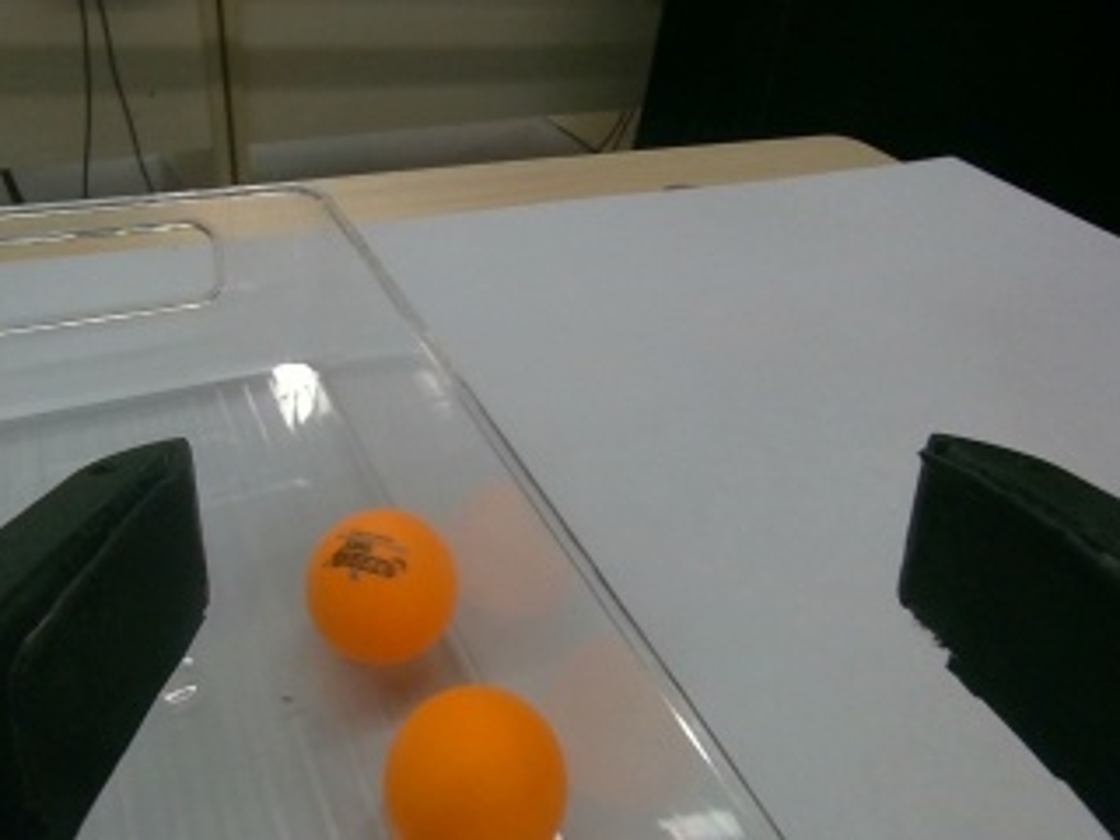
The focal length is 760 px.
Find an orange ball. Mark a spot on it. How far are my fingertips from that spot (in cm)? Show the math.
Where the fingertips would meet: pixel (545, 463), depth ~ 11.2 cm
Orange ball: pixel (379, 572), depth ~ 18.3 cm
Ahead = object depth - fingertip depth = 18.3 - 11.2 = 7.1 cm
Right of the fingertips ~ -3.3 cm
Down from the fingertips ~ 3.0 cm
Distance = sqrt(ahead**2 + right**2 + down**2) = sqrt(7.1**2 + (-3.3)**2 + 3.0**2) = 8.4 cm
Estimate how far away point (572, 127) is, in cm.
171.8
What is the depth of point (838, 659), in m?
0.23
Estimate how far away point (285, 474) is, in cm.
25.9
